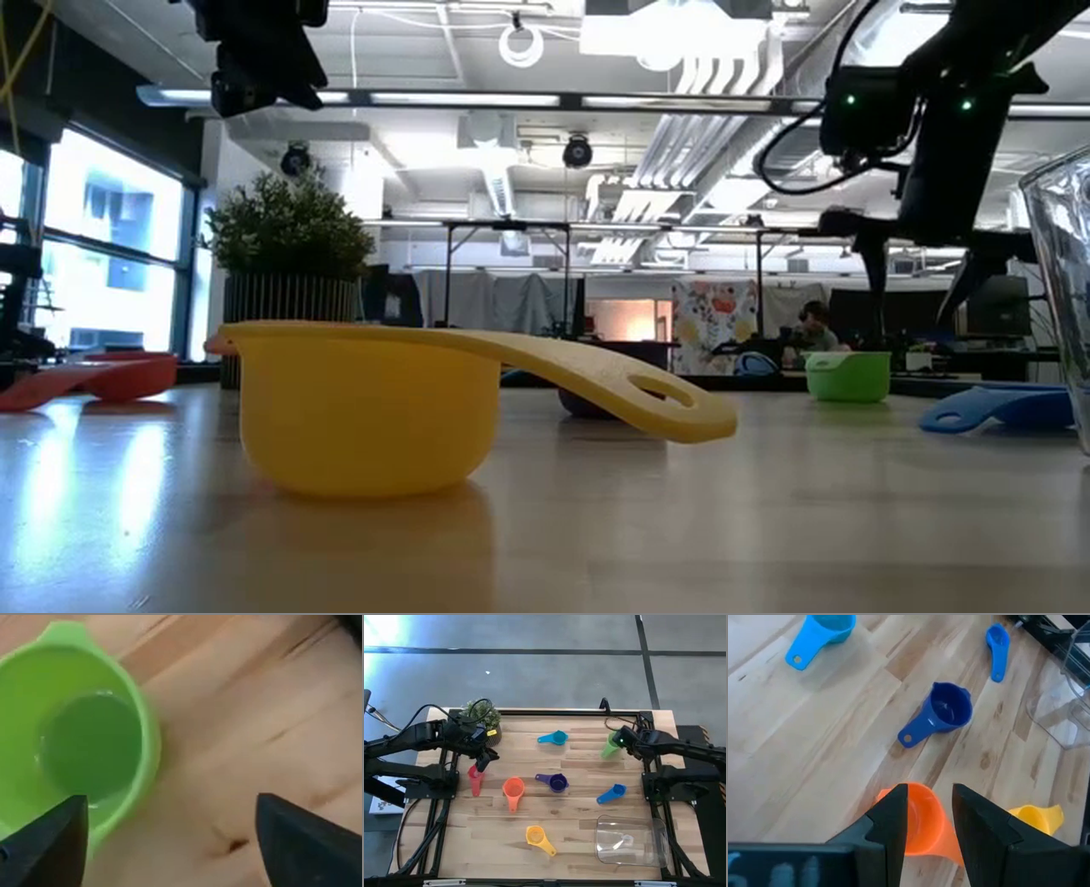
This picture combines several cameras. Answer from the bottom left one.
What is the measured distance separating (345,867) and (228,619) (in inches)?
5.61

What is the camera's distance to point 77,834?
8.8 centimetres

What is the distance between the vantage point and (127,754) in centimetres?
19.1

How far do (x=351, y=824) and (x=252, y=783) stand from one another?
0.145ft

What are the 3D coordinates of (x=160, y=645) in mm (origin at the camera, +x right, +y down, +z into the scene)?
(-10, -52, 192)

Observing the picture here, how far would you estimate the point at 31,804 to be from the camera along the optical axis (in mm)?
178

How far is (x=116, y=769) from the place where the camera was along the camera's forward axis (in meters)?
0.191

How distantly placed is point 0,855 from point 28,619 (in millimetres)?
170

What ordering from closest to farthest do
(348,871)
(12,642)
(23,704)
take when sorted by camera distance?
(348,871)
(23,704)
(12,642)

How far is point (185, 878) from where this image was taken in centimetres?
18.6

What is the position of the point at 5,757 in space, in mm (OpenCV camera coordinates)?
(-80, 3, 174)

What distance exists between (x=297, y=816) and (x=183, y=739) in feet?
0.334

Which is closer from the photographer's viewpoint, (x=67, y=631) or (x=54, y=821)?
(x=54, y=821)

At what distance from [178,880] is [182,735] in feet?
0.222

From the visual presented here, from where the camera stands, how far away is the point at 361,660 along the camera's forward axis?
17.9 centimetres

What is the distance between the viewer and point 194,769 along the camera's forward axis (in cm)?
18.8

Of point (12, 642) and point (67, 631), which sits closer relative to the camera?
point (67, 631)

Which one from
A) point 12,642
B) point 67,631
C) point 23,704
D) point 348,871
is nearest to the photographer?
point 348,871

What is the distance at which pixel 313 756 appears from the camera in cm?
18.0

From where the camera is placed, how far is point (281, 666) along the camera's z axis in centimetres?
18.4

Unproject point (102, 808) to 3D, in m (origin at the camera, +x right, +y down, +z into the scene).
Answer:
(-0.039, 0.028, 0.192)

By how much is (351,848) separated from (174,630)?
142 millimetres
